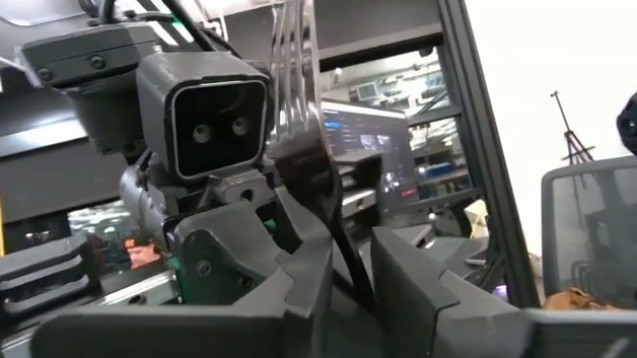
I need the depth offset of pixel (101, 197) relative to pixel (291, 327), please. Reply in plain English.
Pixel (101, 197) sits 321 centimeters further back.
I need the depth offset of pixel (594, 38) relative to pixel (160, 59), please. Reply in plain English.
Pixel (594, 38) sits 257 centimeters further back.
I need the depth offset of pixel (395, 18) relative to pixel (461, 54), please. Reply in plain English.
Pixel (395, 18) sits 251 centimeters further back.
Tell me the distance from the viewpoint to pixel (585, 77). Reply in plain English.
Looks like 284 centimeters.
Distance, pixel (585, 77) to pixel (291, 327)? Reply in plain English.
About 376 centimeters.
